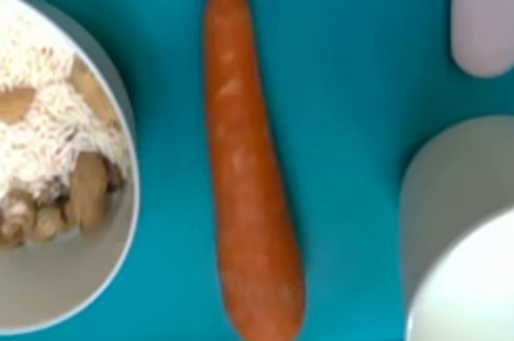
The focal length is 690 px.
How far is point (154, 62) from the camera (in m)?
0.233
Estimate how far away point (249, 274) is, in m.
0.233
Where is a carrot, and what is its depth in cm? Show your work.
Pixel: (258, 245)
Edge pixels: (211, 163), (275, 152)
Apparent size = √((275 - 211)² + (163 - 152)²) = 65 px
Physical size ≈ 2.1 cm
Distance = focal length × physical size / apparent size = 690 × 2.1 / 65 = 22.3 cm
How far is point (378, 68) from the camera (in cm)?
22.3
